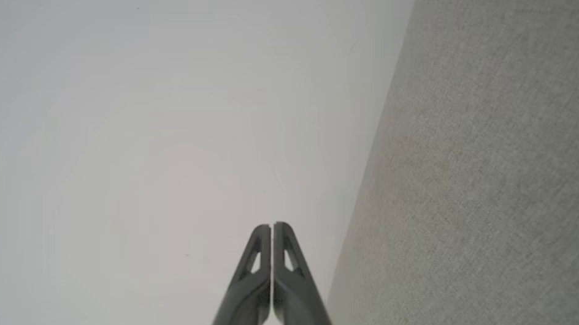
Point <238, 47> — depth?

about 50.1 cm

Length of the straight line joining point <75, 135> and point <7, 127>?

about 10.4 cm

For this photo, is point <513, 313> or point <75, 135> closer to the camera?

point <513, 313>

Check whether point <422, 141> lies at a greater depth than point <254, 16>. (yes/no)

no

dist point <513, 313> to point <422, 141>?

about 14.4 cm

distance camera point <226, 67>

about 50.7 cm

